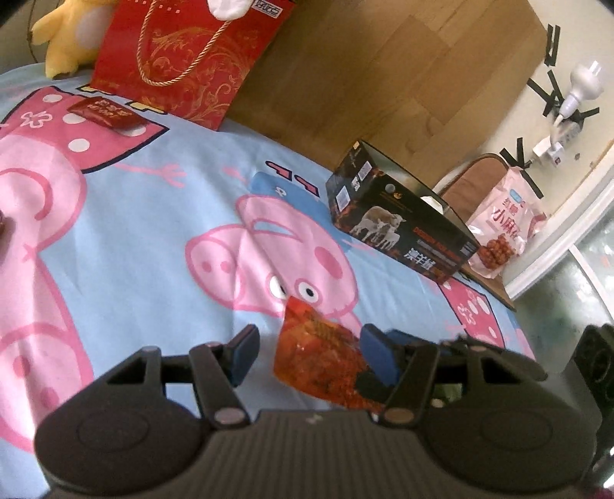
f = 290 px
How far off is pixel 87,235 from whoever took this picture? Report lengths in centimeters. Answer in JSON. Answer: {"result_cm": 13.5}
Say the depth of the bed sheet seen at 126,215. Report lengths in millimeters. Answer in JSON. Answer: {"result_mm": 164}
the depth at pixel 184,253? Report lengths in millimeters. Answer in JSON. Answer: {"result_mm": 176}
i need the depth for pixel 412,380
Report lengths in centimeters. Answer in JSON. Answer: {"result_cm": 7.3}
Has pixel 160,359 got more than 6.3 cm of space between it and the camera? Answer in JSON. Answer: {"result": true}
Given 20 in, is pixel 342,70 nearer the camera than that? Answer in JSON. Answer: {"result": true}
